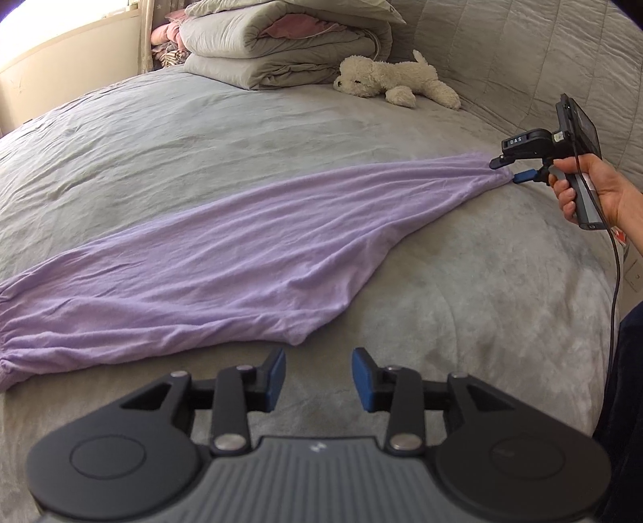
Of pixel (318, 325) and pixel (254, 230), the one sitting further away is pixel (254, 230).
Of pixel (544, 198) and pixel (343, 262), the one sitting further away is pixel (544, 198).
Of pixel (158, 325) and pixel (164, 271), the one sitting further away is pixel (164, 271).
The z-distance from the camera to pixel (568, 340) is 8.1 inches.
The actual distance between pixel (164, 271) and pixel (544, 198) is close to 21.8 inches.
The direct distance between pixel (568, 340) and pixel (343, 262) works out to 8.9 inches.
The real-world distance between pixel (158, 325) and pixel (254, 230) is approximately 4.5 inches.
